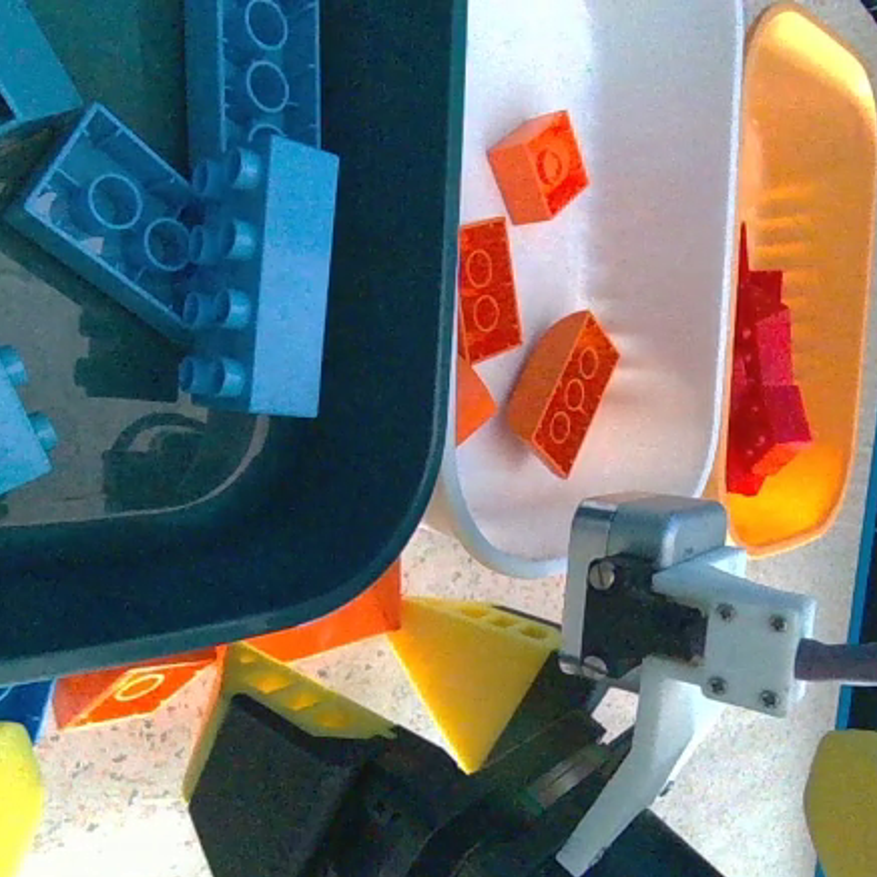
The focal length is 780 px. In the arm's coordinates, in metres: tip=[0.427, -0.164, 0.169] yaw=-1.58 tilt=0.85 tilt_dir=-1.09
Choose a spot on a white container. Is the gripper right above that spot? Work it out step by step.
White container: pixel (647, 261)
Where the gripper would land: (69, 595)
Error right in the image ~ 0.249 m
Error up in the image ~ 0.100 m
Image right, in the arm's axes = (cos(yaw), sin(yaw)) = (cos(-1.58), sin(-1.58)) = (-0.009, -1.000)
Image up, in the arm's axes = (-sin(yaw), cos(yaw)) = (1.000, -0.009)
Move = error right * image right + error up * image up = 0.249 * (-0.009, -1.000) + 0.100 * (1.000, -0.009) = (0.098, -0.250) m
New position = tip + move = (0.427, -0.164) + (0.098, -0.250) = (0.525, -0.414) m
Distance to move = sqrt(0.098**2 + (-0.250)**2) = 0.269 m
Lined up (within 0.02 m)? 0.269 >= 0.02, so no
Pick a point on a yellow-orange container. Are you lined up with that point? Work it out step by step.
Yellow-orange container: pixel (819, 121)
Where the gripper would land: (69, 595)
Error right in the image ~ 0.392 m
Error up in the image ~ 0.188 m
Image right, in the arm's axes = (cos(yaw), sin(yaw)) = (cos(-1.58), sin(-1.58)) = (-0.009, -1.000)
Image up, in the arm's axes = (-sin(yaw), cos(yaw)) = (1.000, -0.009)
Move = error right * image right + error up * image up = 0.392 * (-0.009, -1.000) + 0.188 * (1.000, -0.009) = (0.184, -0.394) m
New position = tip + move = (0.427, -0.164) + (0.184, -0.394) = (0.611, -0.558) m
Distance to move = sqrt(0.184**2 + (-0.394)**2) = 0.435 m
Lined up (within 0.02 m)? 0.435 >= 0.02, so no
